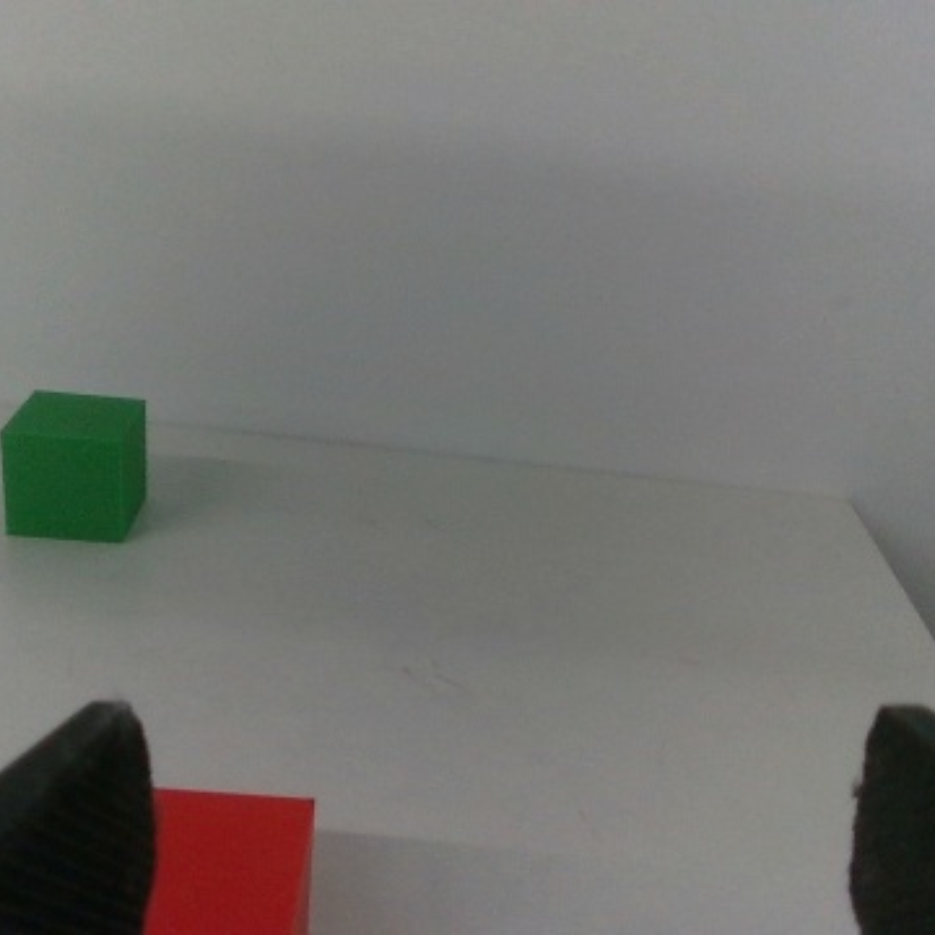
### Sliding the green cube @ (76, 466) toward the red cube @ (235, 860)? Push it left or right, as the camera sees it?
right

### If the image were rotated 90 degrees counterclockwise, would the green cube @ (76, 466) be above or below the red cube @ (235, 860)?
below

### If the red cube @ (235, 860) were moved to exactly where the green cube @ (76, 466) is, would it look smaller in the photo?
yes

